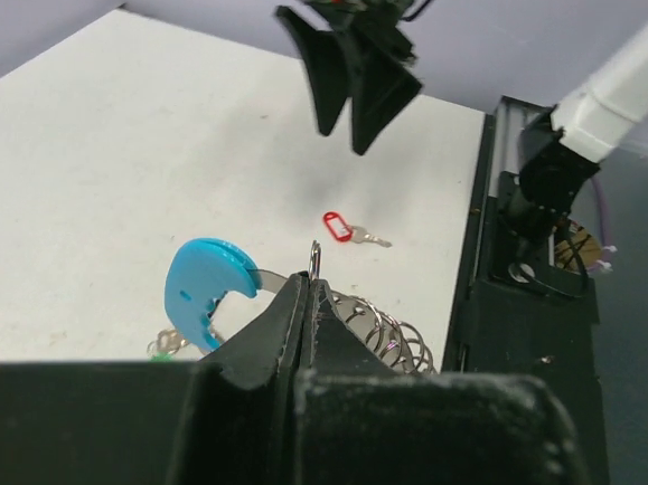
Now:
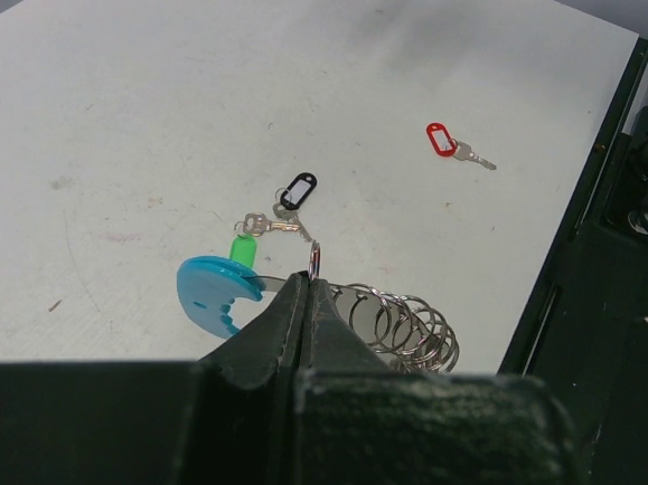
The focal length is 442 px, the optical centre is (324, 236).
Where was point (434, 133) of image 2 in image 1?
[330, 222]
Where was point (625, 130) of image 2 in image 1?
[490, 193]
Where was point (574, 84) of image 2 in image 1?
[443, 160]
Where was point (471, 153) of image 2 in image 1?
[367, 235]
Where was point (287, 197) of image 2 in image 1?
hidden
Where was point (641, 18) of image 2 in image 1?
[483, 99]
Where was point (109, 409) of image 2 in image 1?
on the gripper
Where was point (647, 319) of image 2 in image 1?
[544, 359]
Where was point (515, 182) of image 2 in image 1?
[410, 255]
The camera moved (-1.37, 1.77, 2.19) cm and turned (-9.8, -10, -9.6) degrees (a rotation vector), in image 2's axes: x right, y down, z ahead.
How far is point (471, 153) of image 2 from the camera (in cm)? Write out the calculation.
Match in image 1: (367, 235)
Lens distortion: small
With the camera's turn undone = (367, 235) rotated by (9.8, 10, 9.6) degrees = (454, 172)
Shift in y = 172 - 153 = 19 px
Pixels from centre = 172 - 236 = -64 px
Depth = (focal length · move down - pixels from centre · move ahead) / shift = (442 · 1.77 - (-64) · 2.19) / 19 = (782.34 - (-140.16)) / 19 = 922.5 / 19 = 48.6 cm
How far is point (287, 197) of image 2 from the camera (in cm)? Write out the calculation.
Match in image 1: hidden, so can't triangulate
Estimated depth ≈ 43.8 cm
